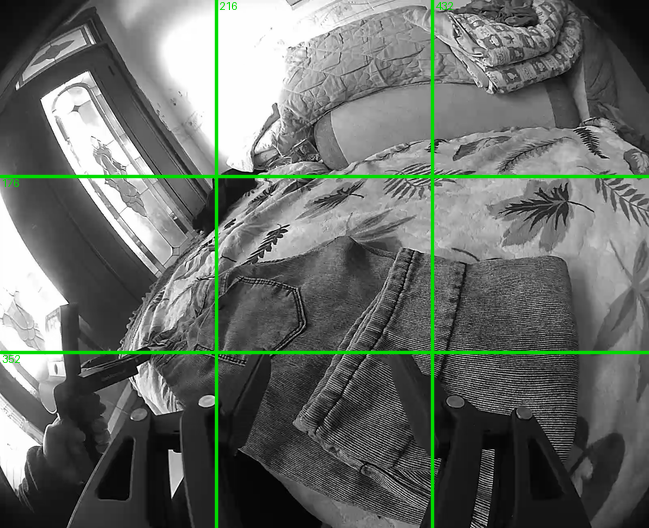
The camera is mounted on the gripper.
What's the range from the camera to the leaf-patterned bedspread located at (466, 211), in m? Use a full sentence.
The range from the camera to the leaf-patterned bedspread located at (466, 211) is 0.269 metres.
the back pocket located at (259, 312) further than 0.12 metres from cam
yes
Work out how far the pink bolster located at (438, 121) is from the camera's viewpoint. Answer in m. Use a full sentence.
The range from the camera to the pink bolster located at (438, 121) is 0.478 metres.
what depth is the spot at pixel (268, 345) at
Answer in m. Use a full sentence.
From the viewpoint of this photo, the spot at pixel (268, 345) is 0.223 metres away.
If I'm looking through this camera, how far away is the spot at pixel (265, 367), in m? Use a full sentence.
The depth at the spot at pixel (265, 367) is 0.105 metres.
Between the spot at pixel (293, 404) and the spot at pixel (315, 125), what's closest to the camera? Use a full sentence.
Comparing the spot at pixel (293, 404) and the spot at pixel (315, 125), the smaller distance from the camera belongs to the spot at pixel (293, 404).
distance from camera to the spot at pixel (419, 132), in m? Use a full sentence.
The spot at pixel (419, 132) has a depth from the camera of 0.520 metres.
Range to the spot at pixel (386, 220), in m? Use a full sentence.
The spot at pixel (386, 220) has a depth from the camera of 0.340 metres.
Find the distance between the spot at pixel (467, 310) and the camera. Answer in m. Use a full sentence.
The depth at the spot at pixel (467, 310) is 0.164 metres.
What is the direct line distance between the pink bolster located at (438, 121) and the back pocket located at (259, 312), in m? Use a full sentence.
The real-world distance between the pink bolster located at (438, 121) and the back pocket located at (259, 312) is approximately 0.602 metres.
